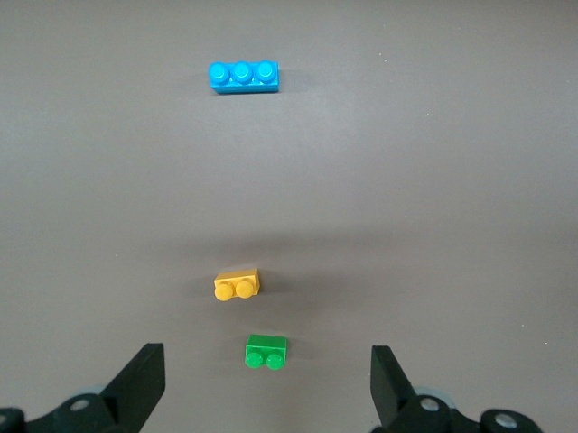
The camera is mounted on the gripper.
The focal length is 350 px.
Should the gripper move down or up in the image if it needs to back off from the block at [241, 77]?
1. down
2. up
1
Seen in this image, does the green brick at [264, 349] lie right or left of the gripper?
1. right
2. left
2
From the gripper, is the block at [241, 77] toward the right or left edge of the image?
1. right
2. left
2
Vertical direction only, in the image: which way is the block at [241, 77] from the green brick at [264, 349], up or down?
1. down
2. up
2
